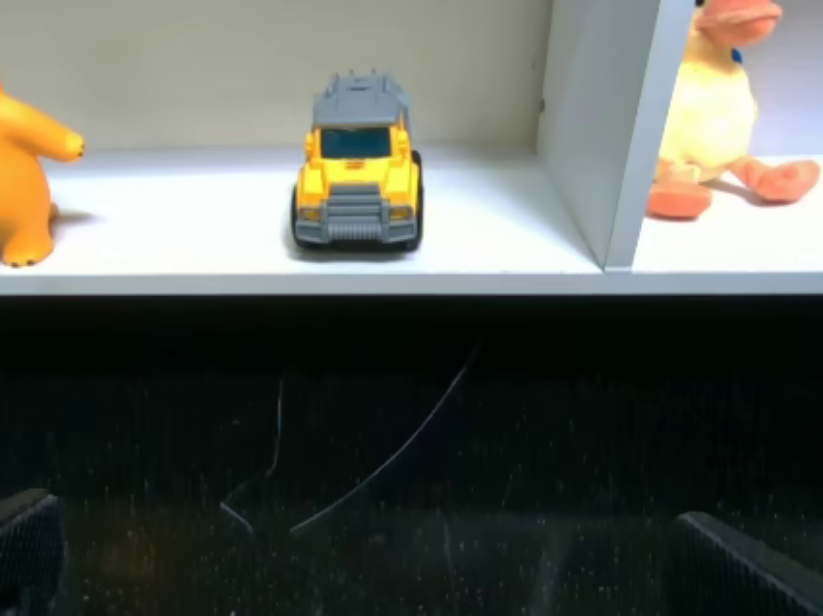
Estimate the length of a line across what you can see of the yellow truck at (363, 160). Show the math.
Actual span ≈ 5.3 cm
Opposite edges: (305, 157), (419, 163)
Span in pixels = sqrt((419 - 305)^2 + (163 - 157)^2) = 114 px
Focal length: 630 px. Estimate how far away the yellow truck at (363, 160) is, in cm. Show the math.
Depth = focal length * actual span / span in pixels = 630 * 5.3 / 114 = 29.3 cm
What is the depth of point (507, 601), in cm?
25.0
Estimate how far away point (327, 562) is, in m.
0.269
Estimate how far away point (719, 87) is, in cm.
31.5
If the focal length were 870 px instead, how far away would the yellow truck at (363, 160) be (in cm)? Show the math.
Depth = focal length * actual span / span in pixels = 870 * 5.3 / 114 = 40.4 cm
